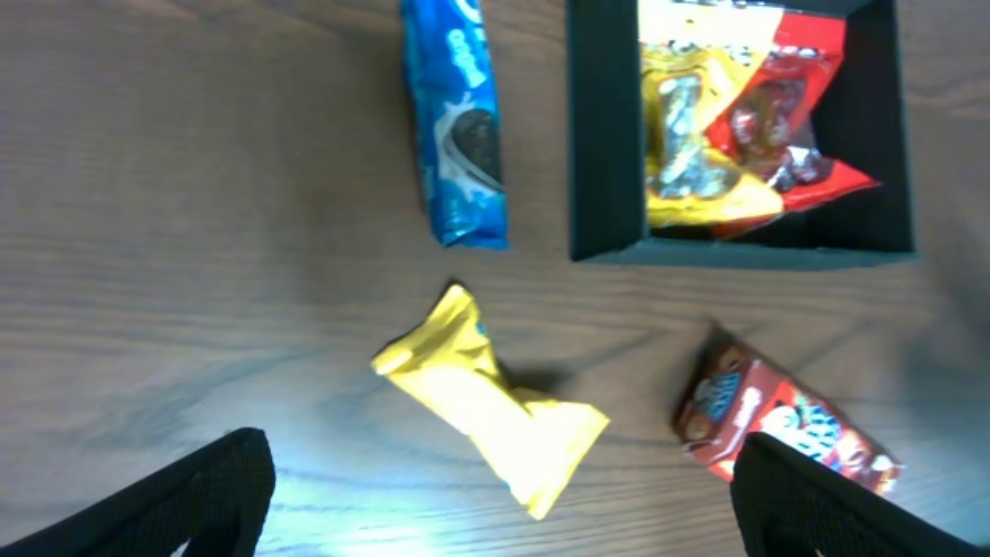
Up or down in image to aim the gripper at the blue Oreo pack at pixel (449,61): up
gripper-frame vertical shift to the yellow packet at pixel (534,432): down by 0.122 metres
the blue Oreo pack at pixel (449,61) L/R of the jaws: left
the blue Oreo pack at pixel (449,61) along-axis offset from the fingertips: 0.224 metres
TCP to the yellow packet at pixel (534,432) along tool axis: 0.137 metres
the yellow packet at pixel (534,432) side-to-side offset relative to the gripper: right by 0.020 metres
